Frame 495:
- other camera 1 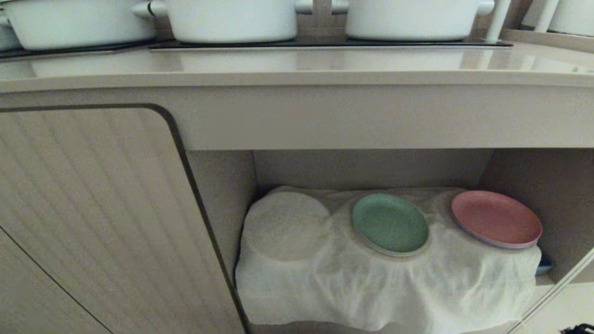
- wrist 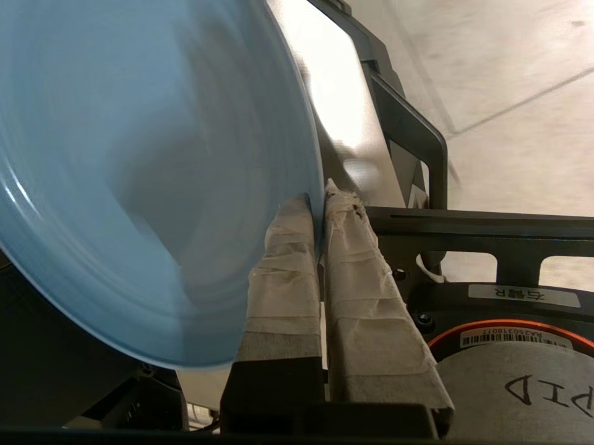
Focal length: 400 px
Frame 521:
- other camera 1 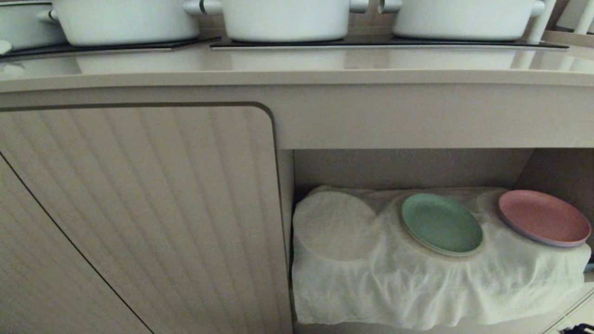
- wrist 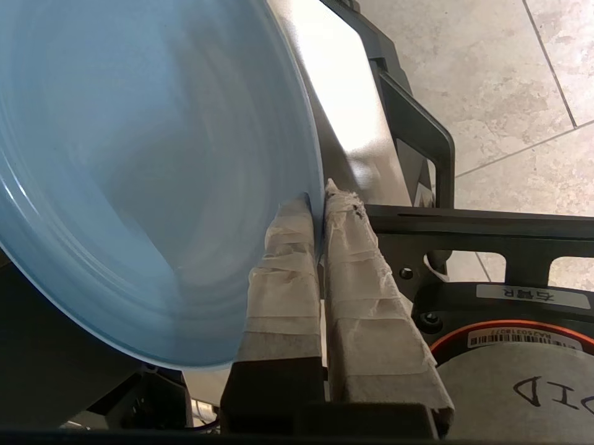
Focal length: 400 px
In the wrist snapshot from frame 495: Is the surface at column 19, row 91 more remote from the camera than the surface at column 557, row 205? no
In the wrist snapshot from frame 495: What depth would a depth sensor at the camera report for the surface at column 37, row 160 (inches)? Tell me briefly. 7.7 in, roughly.
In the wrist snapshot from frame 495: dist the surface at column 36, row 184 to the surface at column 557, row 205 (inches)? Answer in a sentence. The distance is about 25.1 in.
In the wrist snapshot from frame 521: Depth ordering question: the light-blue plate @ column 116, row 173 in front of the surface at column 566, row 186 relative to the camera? yes
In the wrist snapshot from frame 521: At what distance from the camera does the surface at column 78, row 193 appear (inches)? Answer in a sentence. Its depth is about 7.9 in.
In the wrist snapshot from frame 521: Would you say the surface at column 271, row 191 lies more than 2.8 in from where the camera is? yes
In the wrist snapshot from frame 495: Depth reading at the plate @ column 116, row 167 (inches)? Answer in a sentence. I'd say 7.7 in.
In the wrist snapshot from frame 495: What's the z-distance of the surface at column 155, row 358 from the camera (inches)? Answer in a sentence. It's roughly 7.5 in from the lens.
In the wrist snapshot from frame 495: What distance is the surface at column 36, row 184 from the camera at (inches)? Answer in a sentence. The surface at column 36, row 184 sits about 7.8 in away.
